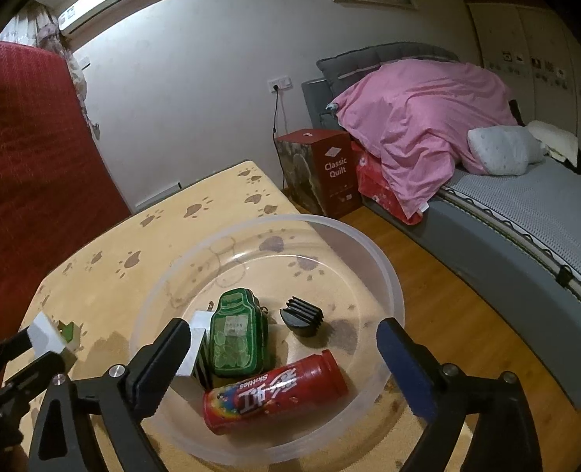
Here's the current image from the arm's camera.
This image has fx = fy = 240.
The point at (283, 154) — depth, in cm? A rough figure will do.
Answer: Somewhere near 162 cm.
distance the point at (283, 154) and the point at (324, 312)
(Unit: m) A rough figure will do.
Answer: It's about 1.57 m.
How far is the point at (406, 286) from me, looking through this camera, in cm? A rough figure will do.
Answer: Maybe 97 cm.
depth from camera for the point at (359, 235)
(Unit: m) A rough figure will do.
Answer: Approximately 0.20 m.
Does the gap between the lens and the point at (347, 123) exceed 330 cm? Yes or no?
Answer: no
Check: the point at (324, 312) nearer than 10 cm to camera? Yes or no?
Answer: no
